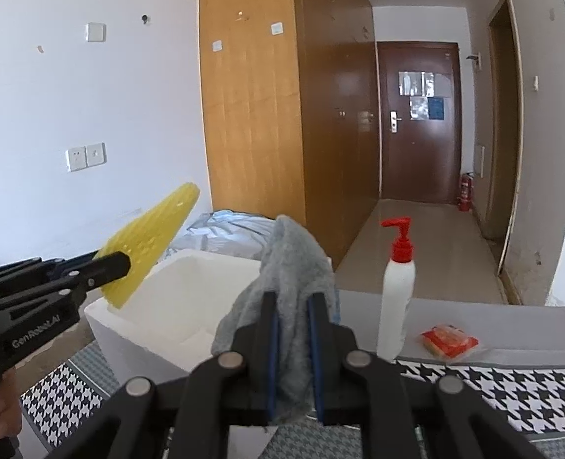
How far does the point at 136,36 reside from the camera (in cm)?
106.3

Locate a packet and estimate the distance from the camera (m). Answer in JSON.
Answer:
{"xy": [448, 340], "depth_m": 0.363}

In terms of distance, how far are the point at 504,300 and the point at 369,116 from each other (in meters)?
2.192

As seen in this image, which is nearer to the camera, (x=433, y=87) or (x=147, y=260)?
(x=147, y=260)

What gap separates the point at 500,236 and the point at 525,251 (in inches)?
42.93

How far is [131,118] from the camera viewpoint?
1.162m

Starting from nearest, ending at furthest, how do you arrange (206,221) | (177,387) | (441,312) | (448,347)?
(177,387)
(448,347)
(441,312)
(206,221)

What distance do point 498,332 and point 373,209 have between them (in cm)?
310.6

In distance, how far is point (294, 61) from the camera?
126.7cm

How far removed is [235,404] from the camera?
6.3 cm

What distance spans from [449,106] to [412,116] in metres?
0.504

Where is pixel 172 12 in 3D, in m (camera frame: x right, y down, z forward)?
(-0.584, -1.113, 1.195)

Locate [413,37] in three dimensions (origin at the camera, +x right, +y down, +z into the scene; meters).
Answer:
(1.575, -2.336, 2.896)

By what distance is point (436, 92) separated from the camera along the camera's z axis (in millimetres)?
3038

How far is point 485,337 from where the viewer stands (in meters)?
0.376

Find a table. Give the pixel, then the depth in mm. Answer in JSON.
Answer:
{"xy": [514, 386], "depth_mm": 272}

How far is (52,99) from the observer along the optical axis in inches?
31.45

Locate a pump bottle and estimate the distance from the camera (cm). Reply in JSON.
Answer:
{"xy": [396, 296], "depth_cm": 34.3}

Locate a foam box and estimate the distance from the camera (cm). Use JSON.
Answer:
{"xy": [174, 311], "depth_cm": 35.3}

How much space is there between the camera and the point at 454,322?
1.395 ft

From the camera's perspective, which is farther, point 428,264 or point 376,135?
point 376,135
